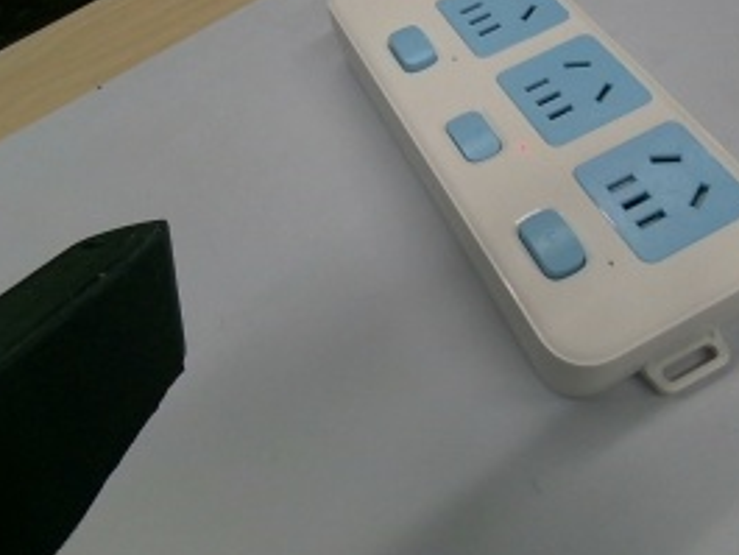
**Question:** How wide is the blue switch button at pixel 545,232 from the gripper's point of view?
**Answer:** 11 mm, roughly.

